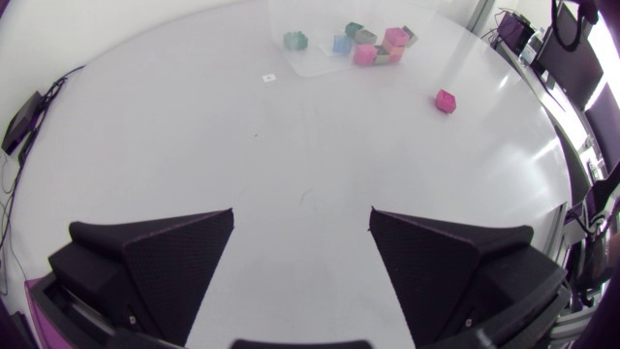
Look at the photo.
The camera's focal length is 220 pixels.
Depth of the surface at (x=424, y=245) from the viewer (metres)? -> 0.061 m
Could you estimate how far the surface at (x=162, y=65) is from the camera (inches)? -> 12.9 in
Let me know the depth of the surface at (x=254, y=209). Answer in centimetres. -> 21.4 cm
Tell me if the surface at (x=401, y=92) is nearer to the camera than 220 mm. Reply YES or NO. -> NO
